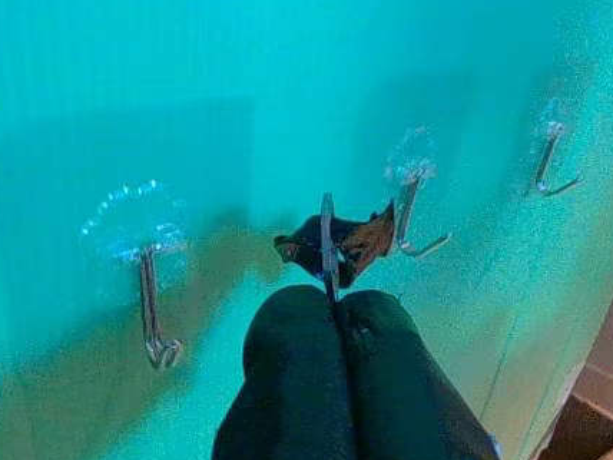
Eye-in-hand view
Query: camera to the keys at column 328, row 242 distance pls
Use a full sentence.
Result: The estimated depth of the keys at column 328, row 242 from the camera is 112 millimeters.
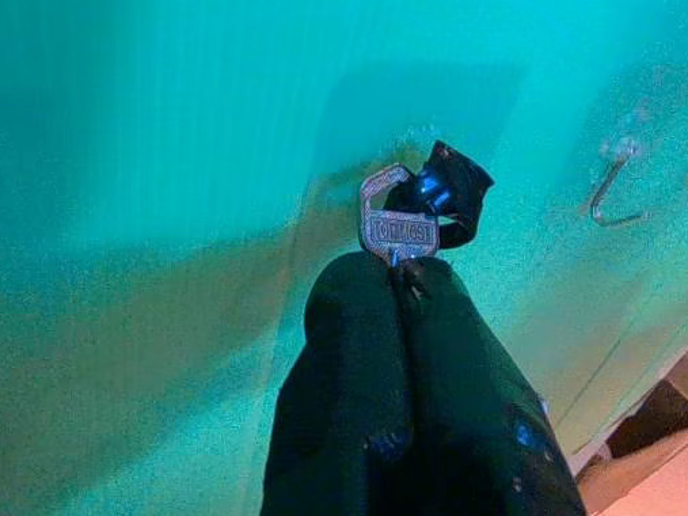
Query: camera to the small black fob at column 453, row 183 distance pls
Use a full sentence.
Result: The estimated depth of the small black fob at column 453, row 183 from the camera is 103 millimeters.
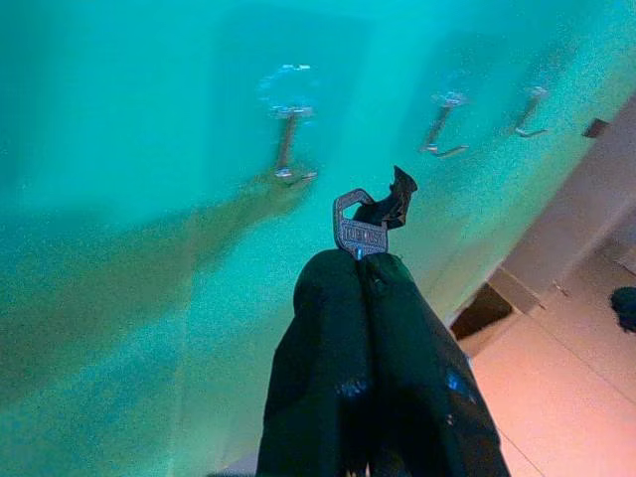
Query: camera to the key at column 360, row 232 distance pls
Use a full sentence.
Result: The estimated depth of the key at column 360, row 232 from the camera is 105 millimeters.
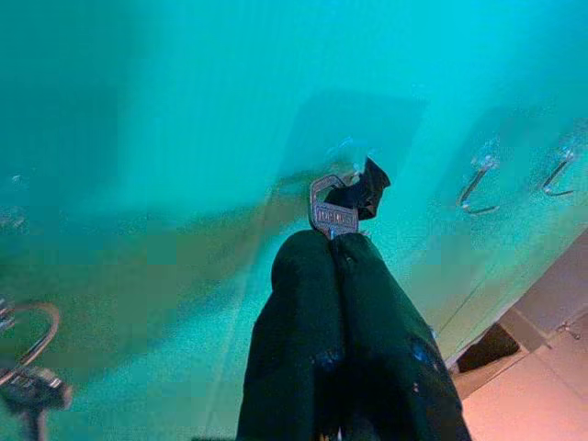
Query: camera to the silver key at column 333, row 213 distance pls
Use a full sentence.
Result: The estimated depth of the silver key at column 333, row 213 from the camera is 105 millimeters.
